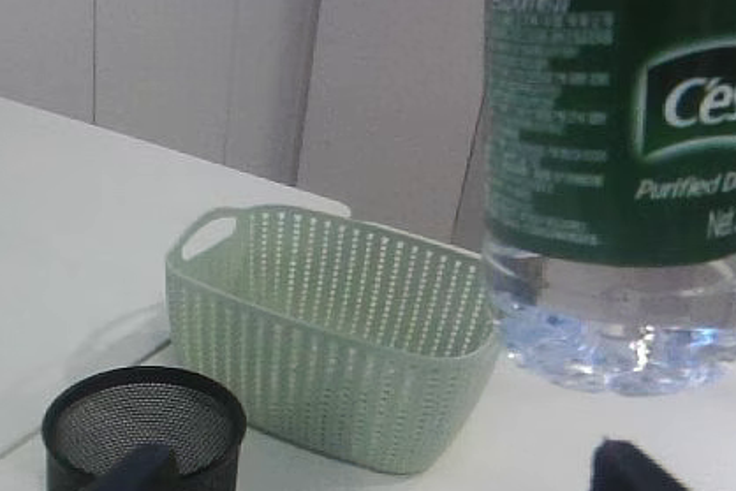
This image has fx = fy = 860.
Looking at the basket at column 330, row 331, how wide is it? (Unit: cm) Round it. approximately 20 cm
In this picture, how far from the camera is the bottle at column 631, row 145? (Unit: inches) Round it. approximately 6 in
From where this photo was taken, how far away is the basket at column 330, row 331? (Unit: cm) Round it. approximately 47 cm
